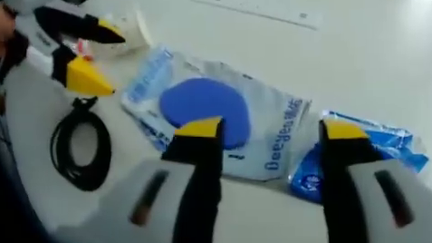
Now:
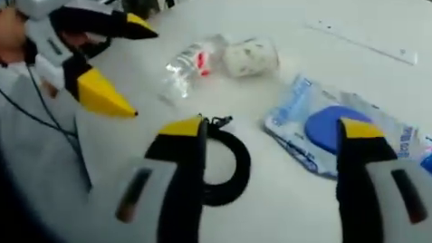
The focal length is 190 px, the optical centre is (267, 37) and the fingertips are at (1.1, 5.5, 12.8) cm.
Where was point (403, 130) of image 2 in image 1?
[289, 104]
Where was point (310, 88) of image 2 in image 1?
[170, 60]
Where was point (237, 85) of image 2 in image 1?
[112, 64]
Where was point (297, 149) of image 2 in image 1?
[150, 128]
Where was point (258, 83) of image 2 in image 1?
[129, 61]
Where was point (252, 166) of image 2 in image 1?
[112, 149]
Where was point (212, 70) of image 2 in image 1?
[92, 52]
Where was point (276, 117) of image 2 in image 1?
[132, 93]
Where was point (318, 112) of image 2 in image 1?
[174, 86]
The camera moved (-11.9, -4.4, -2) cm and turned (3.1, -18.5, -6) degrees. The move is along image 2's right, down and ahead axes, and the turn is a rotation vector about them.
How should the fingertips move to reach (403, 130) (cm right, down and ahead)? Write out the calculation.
Match in image 1: (289, 104)
Lens distortion: too large to triangulate
Depth by eye: about 20.1 cm
Right of the camera: about 19.8 cm
Down from the camera: about 13.5 cm
Offset = (right, down, depth) - fingertips = (19.8, 13.5, 20.1) - (1.1, 5.5, 12.8) = (18.7, 8.0, 7.3) cm
Between the fingers? no
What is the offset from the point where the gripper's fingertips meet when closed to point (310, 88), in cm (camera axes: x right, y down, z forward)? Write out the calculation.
Match in image 1: (170, 60)
Lens distortion: too large to triangulate
Depth by eye: about 28.1 cm
Right of the camera: about 6.5 cm
Down from the camera: about 7.8 cm
Offset = (right, down, depth) - fingertips = (6.5, 7.8, 28.1) - (1.1, 5.5, 12.8) = (5.4, 2.3, 15.3) cm
Between the fingers? no
